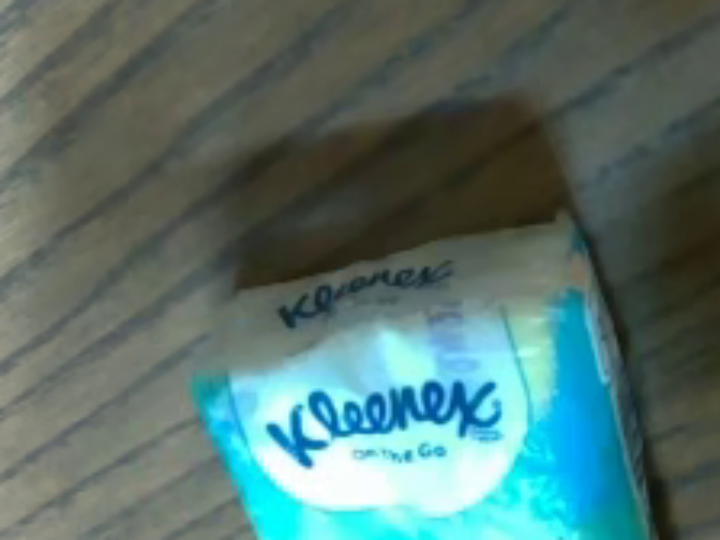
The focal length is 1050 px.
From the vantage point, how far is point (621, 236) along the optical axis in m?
0.146

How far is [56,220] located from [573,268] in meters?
0.077

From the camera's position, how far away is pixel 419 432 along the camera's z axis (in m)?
0.132

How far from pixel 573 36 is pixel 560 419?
0.049m

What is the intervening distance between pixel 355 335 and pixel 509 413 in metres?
0.021

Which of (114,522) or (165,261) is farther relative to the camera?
(114,522)

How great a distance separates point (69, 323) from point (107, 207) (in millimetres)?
22

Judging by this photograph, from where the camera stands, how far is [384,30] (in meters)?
0.137

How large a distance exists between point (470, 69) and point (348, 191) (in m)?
0.025

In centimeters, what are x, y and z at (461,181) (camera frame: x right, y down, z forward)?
(1.4, -1.3, 14.6)

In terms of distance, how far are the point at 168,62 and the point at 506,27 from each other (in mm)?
46

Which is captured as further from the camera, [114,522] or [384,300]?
[114,522]

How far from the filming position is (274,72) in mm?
142

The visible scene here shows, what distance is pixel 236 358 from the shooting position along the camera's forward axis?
0.135 m

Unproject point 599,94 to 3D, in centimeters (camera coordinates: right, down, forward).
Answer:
(3.2, -2.3, 13.7)

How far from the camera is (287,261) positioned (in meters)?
0.155

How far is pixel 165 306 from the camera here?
6.36 inches

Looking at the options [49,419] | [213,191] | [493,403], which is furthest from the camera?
[49,419]

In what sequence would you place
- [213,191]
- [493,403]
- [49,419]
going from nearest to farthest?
[493,403] < [213,191] < [49,419]

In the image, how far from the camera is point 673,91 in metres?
0.136

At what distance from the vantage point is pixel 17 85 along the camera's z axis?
0.147 metres

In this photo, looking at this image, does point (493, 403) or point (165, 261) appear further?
point (165, 261)

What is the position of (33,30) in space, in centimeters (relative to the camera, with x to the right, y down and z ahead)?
(-4.6, -3.4, 14.3)
